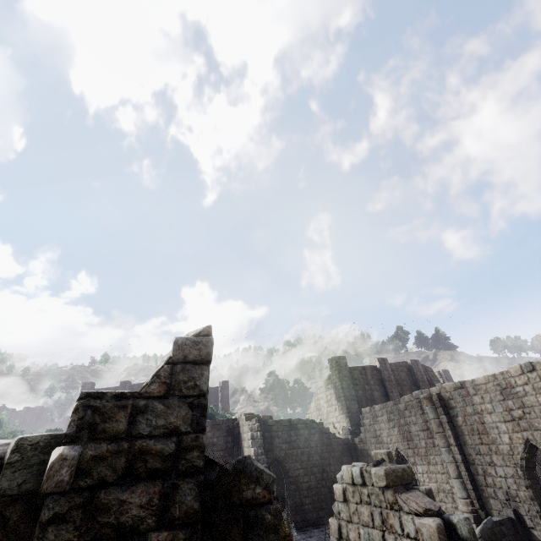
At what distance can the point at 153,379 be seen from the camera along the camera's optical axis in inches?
119

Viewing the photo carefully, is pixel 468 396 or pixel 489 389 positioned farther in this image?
pixel 468 396

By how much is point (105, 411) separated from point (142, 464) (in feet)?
2.08

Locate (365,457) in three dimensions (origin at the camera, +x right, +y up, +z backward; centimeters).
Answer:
(729, -1436, -2075)

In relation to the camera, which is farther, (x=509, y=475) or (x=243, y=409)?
(x=243, y=409)

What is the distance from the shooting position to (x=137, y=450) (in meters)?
2.63

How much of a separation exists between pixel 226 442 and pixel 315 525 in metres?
8.16

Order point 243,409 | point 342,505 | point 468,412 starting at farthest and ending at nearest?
point 243,409 → point 468,412 → point 342,505

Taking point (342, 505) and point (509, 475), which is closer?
point (342, 505)

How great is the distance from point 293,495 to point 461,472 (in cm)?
1144

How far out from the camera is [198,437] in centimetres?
285

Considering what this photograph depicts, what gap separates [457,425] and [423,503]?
38.6ft

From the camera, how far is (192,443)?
280 centimetres

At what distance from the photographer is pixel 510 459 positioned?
12.0m

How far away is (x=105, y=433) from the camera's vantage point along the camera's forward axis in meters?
2.62

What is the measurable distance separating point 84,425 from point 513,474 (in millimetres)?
17171

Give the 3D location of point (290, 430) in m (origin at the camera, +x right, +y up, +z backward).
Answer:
(1.59, -12.80, -21.61)

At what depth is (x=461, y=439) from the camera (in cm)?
1415

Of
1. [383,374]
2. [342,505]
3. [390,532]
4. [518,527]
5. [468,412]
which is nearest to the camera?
[390,532]

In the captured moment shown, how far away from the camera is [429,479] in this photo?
1555 centimetres

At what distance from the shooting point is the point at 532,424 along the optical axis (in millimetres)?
11414

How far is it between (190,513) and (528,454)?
15.8 meters

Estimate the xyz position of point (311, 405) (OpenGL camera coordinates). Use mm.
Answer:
(4509, -14829, -29750)
